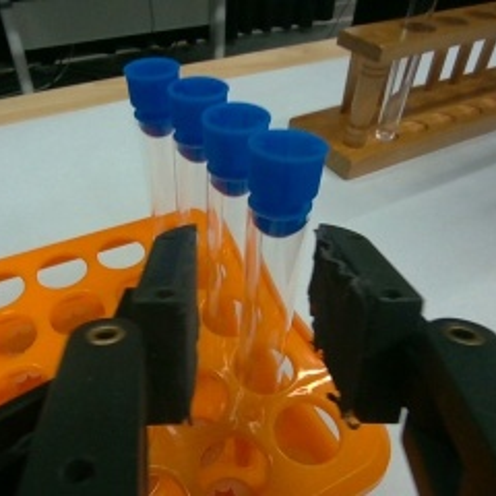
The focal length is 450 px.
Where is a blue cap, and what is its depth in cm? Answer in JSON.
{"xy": [290, 151], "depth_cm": 8.6}
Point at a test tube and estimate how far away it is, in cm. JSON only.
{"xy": [149, 73], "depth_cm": 13.0}
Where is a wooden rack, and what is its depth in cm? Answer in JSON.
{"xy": [478, 98], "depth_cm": 36.3}
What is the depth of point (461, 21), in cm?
27.6
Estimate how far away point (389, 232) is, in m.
0.259
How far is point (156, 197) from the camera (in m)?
0.161
